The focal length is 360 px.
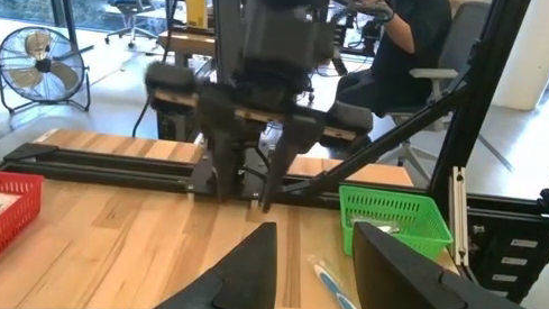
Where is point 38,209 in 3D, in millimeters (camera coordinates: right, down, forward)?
(-344, 81, 536)

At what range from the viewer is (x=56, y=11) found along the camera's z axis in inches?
166.64

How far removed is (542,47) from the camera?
354.7cm

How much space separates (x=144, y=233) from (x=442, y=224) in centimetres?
43.0

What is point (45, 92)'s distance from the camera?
9.327 ft

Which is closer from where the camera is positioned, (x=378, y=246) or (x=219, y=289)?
(x=219, y=289)

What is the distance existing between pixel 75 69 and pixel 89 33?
5.279 feet

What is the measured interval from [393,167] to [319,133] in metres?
0.539

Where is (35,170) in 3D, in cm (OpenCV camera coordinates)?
(-40.3, 2.7, 62.3)

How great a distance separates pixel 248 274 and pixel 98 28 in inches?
189.22

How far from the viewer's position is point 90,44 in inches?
162.08

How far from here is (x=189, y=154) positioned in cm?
75.0

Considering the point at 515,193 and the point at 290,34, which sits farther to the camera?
the point at 515,193

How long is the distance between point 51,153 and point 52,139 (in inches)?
3.91

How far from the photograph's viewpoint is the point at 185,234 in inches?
20.84

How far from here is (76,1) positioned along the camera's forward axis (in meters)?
4.081

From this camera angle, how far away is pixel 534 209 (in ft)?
2.086

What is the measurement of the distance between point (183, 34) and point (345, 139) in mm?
1692

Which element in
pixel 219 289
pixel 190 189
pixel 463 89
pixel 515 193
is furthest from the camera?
pixel 515 193

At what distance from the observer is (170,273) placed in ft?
1.510

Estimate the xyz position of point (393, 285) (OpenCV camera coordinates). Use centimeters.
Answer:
(2.5, 2.7, 7.3)

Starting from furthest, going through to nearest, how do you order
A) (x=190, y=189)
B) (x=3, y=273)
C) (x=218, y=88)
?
(x=190, y=189) > (x=3, y=273) > (x=218, y=88)

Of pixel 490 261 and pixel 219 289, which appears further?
pixel 490 261
